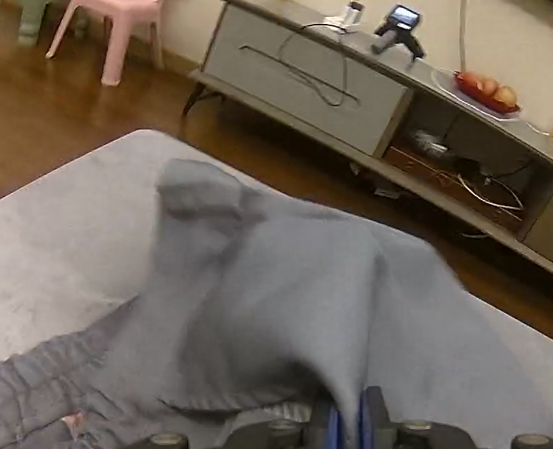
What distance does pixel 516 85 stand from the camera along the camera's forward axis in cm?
161.3

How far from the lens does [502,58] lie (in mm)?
1600

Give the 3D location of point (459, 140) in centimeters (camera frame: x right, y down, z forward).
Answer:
(58.4, -28.2, 161.6)

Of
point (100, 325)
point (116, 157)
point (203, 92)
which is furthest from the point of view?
point (203, 92)

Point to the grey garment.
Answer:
[269,315]

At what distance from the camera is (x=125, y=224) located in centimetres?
41.0

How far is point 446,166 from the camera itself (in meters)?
1.592

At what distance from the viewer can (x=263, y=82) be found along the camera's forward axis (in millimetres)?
1617

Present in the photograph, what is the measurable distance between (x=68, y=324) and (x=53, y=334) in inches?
0.54

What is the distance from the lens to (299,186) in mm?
1661

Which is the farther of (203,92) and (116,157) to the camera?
(203,92)

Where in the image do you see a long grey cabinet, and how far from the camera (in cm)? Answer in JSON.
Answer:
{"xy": [345, 89], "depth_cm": 151.4}

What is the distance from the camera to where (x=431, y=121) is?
5.344ft

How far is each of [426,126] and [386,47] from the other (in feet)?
0.979

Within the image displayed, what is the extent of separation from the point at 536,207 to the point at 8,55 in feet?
6.804

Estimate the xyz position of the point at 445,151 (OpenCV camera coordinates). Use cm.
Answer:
(52.7, -23.8, 159.2)

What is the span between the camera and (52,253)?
35.3cm

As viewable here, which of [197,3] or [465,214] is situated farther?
[197,3]

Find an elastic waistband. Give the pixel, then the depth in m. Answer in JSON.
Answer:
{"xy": [13, 372], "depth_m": 0.263}

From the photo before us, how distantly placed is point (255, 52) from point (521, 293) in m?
1.136
